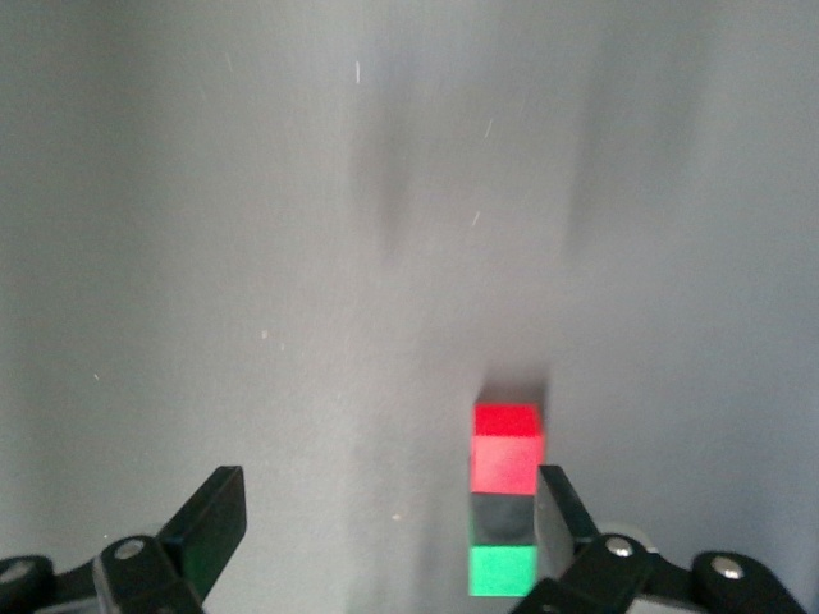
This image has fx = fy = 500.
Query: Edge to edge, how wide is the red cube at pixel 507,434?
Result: Probably around 0.036 m.
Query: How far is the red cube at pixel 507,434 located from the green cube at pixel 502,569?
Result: Straight line: 0.073 m.
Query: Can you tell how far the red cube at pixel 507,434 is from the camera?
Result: Depth: 0.254 m.
